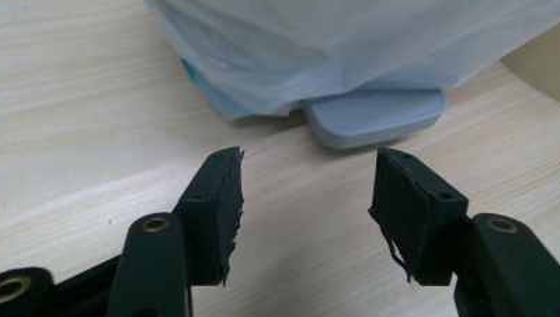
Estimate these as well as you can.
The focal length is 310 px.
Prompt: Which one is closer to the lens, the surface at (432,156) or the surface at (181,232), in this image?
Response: the surface at (181,232)

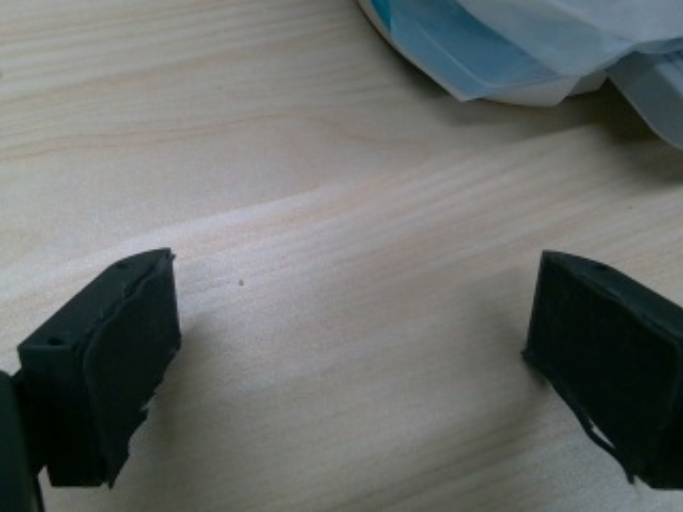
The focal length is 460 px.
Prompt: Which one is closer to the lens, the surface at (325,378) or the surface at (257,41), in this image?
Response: the surface at (325,378)

